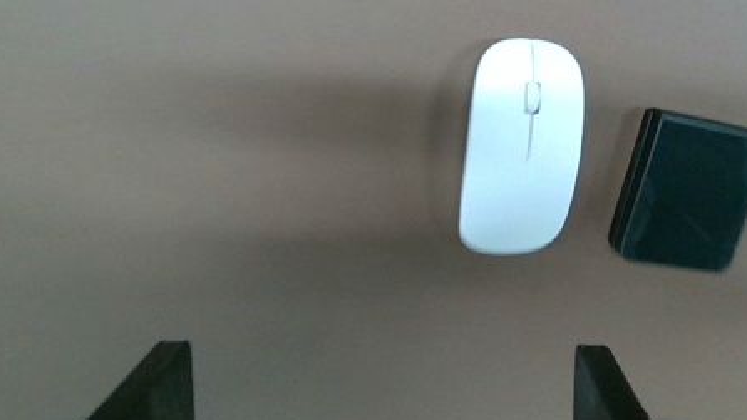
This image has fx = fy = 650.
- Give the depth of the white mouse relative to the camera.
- The range from the camera to the white mouse is 31.7 cm.
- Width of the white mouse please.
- From the image, the width of the white mouse is estimated at 5.7 cm.
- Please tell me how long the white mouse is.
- Measured end to end, the white mouse is approximately 11.3 cm.
